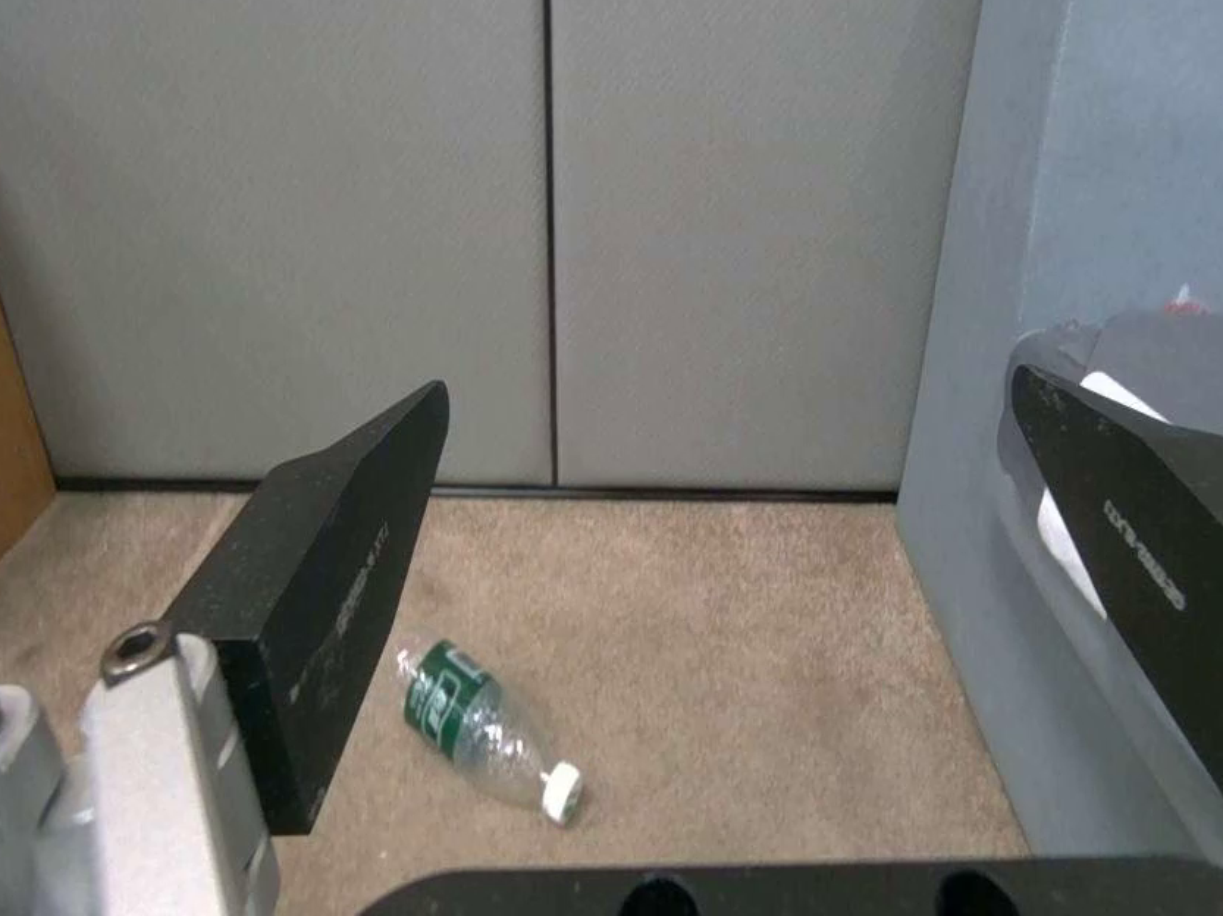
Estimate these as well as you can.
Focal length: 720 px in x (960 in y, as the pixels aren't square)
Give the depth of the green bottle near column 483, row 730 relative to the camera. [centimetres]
Looks like 55.4 cm.
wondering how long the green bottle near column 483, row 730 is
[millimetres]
That's around 205 mm.
